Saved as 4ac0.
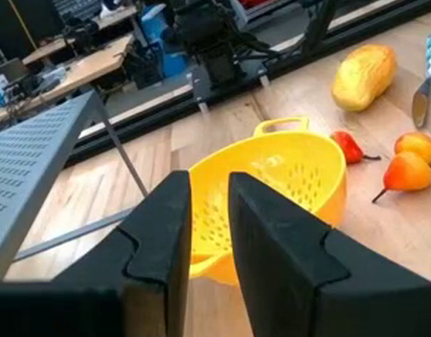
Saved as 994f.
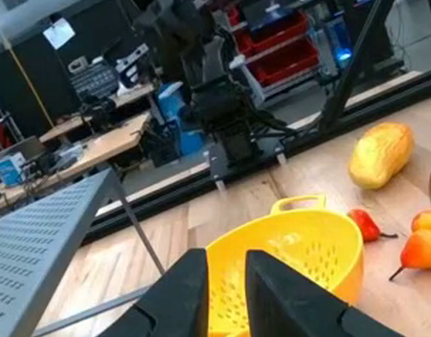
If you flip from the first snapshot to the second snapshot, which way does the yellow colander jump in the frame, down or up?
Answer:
Down.
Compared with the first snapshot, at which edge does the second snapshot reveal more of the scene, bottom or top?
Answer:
Top.
